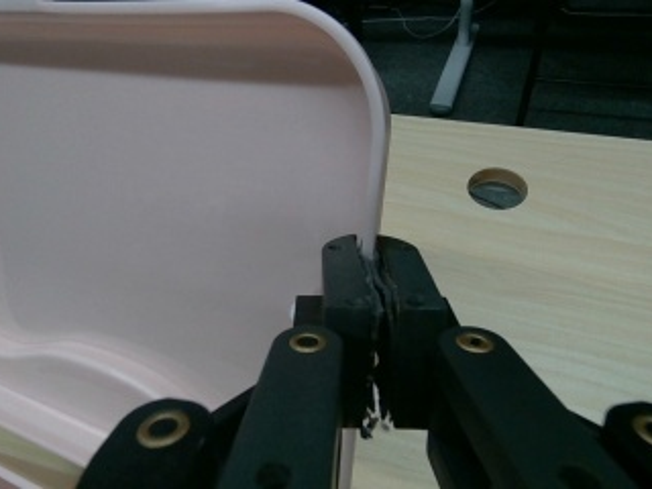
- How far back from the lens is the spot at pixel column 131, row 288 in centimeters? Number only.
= 18.4
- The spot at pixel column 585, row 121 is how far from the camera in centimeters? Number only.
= 129.2
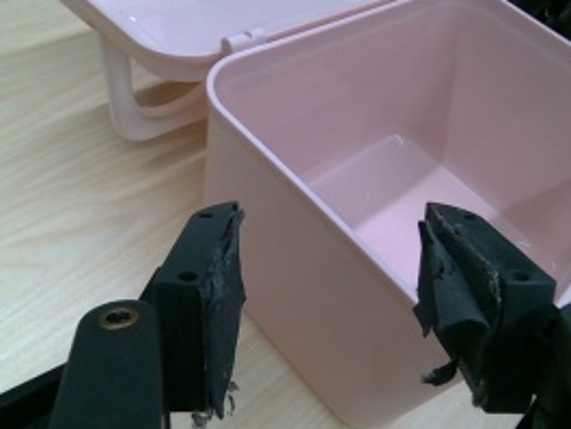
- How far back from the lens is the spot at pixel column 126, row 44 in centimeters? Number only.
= 22.2
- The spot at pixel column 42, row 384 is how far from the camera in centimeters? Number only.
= 6.8
